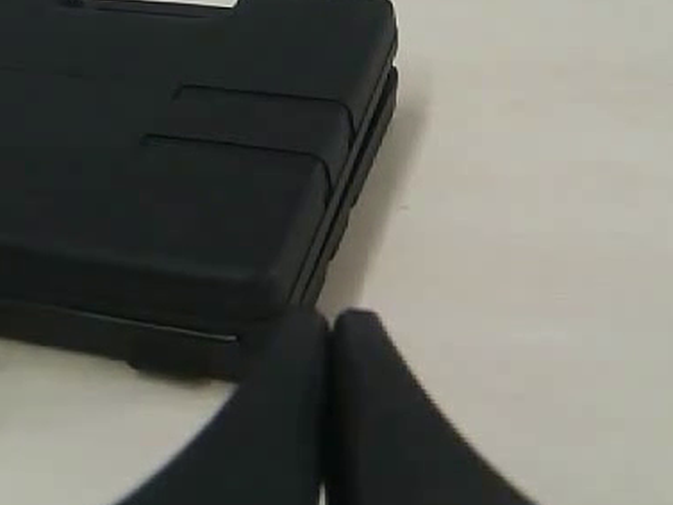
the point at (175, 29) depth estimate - 17 inches
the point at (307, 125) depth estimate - 14 inches
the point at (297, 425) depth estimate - 3 inches
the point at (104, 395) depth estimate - 13 inches
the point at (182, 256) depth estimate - 12 inches
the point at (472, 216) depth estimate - 16 inches
